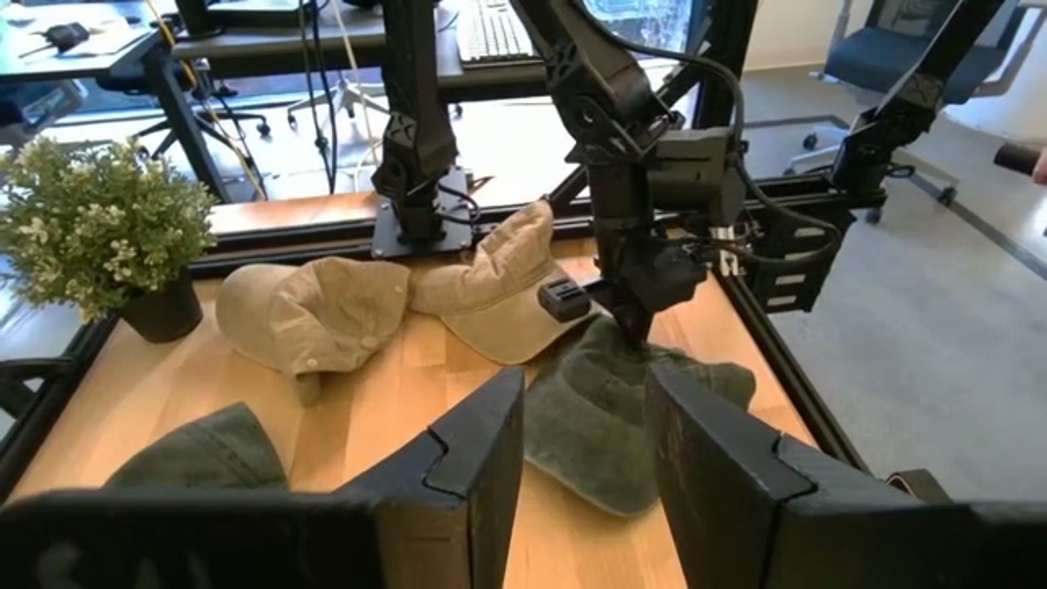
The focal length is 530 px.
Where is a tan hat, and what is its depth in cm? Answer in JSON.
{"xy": [306, 318], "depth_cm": 52.8}
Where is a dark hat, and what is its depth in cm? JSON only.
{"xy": [216, 455], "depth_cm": 43.7}
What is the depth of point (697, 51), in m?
0.585
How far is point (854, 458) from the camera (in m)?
0.465
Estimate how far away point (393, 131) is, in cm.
58.9
